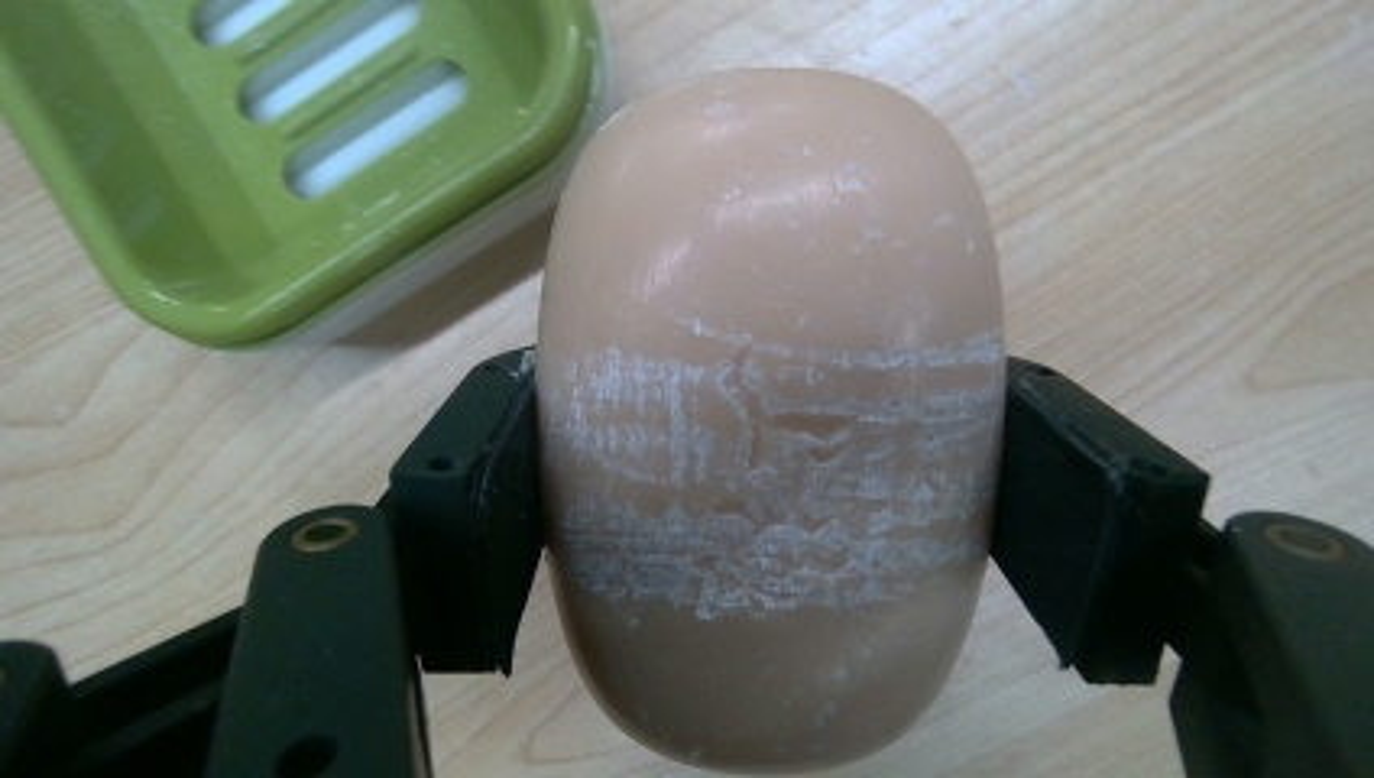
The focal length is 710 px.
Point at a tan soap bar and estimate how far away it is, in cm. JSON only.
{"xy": [776, 364], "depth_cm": 6.6}
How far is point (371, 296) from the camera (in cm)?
12.7
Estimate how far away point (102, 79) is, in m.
0.128
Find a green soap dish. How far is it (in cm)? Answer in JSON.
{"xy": [290, 150], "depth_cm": 14.6}
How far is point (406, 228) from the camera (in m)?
0.116
